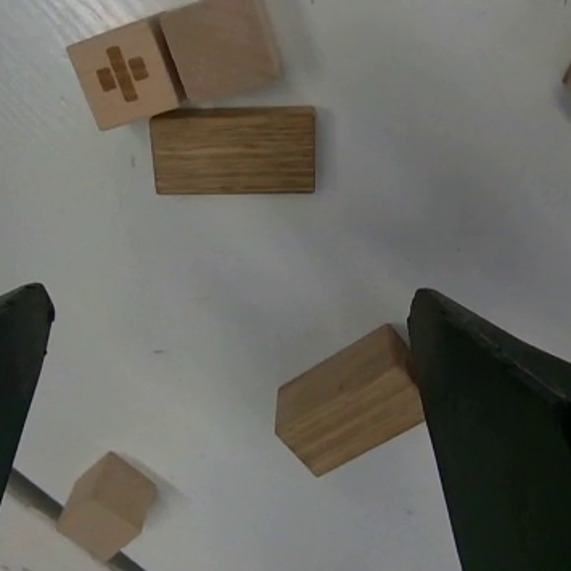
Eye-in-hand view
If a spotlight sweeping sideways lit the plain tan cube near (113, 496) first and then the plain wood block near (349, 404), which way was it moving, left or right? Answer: Right.
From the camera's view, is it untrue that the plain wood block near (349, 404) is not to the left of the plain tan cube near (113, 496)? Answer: No.
